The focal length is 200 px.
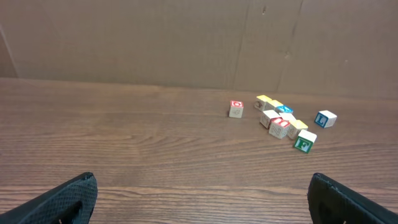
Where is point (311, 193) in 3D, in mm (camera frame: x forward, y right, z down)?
(87, 48, 35)

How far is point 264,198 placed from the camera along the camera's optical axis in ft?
0.957

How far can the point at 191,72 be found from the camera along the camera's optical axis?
599 mm

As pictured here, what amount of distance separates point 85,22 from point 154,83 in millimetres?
232

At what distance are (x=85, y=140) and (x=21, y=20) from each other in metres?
0.398

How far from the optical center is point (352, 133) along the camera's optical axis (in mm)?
466

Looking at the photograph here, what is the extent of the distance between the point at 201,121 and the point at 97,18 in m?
0.376

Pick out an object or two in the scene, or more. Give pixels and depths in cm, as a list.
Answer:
- red-faced block [235,108]: 47.2 cm

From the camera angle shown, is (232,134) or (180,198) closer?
(180,198)

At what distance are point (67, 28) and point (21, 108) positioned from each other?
22.9cm

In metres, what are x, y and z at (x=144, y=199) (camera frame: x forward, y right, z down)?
(0.273, -0.074, 0.119)

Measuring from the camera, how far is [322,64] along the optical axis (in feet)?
1.998

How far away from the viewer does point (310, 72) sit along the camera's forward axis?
2.037 ft

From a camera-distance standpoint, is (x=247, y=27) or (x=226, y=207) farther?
(x=247, y=27)

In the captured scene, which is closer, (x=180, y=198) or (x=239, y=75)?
(x=180, y=198)

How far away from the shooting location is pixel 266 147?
1.302 ft

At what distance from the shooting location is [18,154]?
325 millimetres

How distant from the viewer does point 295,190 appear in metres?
0.309
